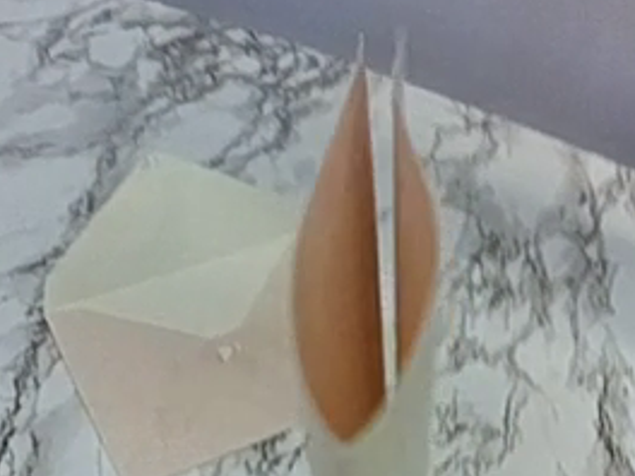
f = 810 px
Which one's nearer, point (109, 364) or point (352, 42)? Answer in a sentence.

Of point (109, 364) and point (352, 42), the lower depth value goes to point (109, 364).

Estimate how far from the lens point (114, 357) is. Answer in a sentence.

Relative to the camera, point (114, 357) sits at a depth of 383 millimetres.

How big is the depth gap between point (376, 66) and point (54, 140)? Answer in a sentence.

The additional distance from the camera to point (376, 66), beyond point (54, 140), is 166 millimetres.

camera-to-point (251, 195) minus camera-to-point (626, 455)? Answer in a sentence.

Depth-wise, point (251, 195) exceeds point (626, 455) by 95 millimetres.

